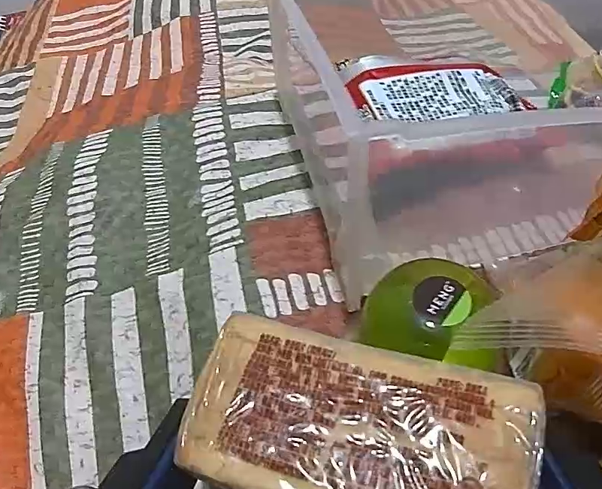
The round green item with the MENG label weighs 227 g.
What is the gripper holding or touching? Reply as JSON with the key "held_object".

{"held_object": "tan rectangular pack in clear wrapping with brown printing"}

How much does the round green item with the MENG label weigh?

The round green item with the MENG label weighs 227 g.

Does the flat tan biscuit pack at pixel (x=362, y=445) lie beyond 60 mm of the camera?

yes

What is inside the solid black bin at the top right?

The bin is see-through rather than solid black, and a packet with red and white on it can be seen inside.

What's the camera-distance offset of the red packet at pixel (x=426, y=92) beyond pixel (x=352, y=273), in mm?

37 mm

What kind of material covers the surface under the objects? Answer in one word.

Fabric

